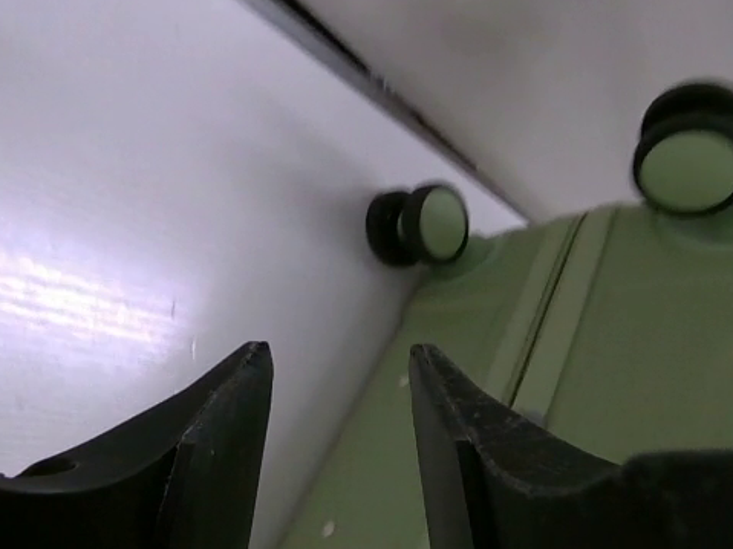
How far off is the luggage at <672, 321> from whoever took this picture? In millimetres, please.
280mm from the camera.
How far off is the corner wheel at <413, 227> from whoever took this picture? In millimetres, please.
404mm from the camera.
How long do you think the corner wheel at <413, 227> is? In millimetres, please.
Approximately 73mm.
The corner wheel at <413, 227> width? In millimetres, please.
Maybe 49mm.
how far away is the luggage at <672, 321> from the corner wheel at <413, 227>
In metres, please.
That's roughly 0.176m.
